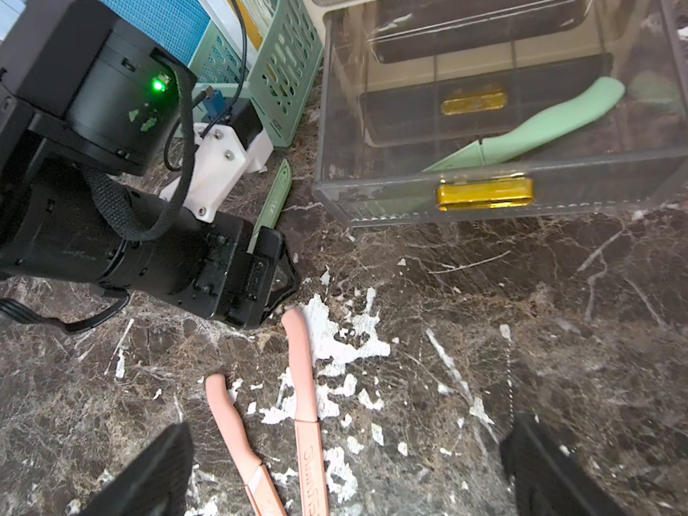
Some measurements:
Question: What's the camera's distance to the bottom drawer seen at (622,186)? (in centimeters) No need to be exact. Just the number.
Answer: 20

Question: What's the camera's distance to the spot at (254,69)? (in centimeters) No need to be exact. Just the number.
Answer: 34

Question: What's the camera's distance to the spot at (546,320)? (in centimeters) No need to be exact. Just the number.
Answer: 29

